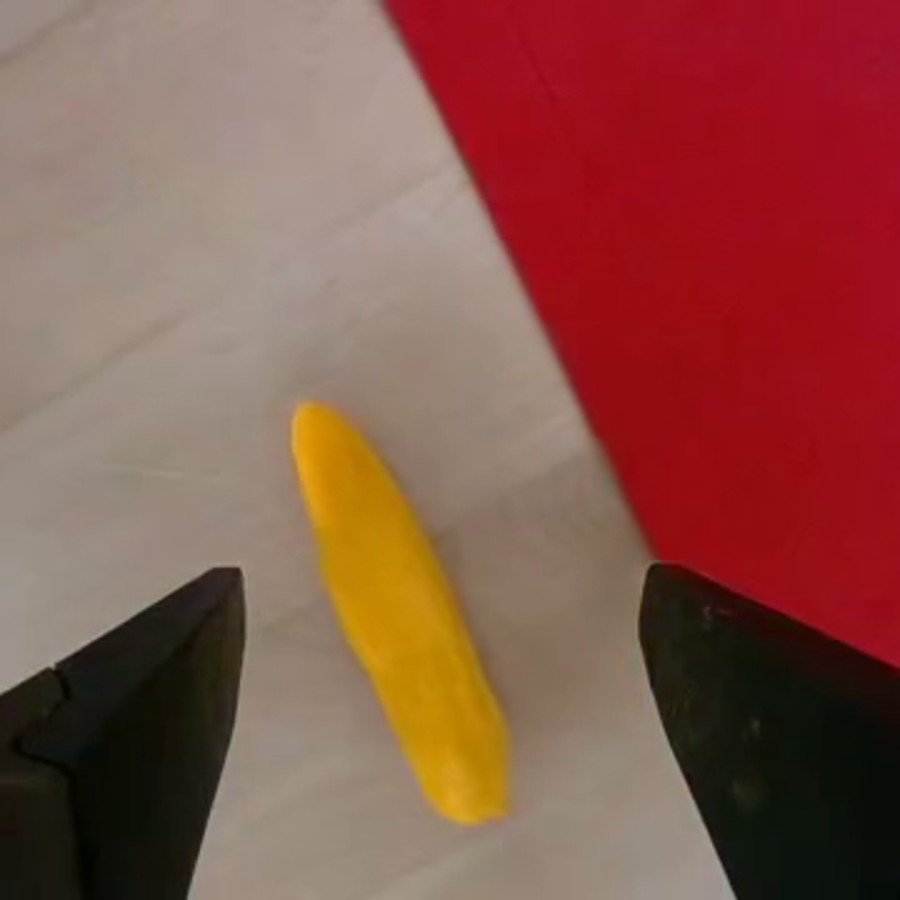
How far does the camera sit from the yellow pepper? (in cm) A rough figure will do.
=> 11 cm
